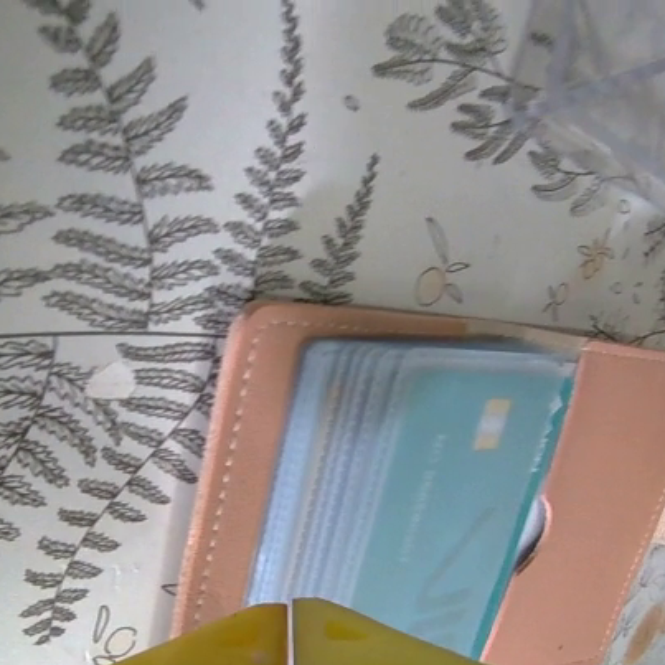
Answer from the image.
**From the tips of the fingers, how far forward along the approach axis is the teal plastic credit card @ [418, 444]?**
3.2 centimetres.

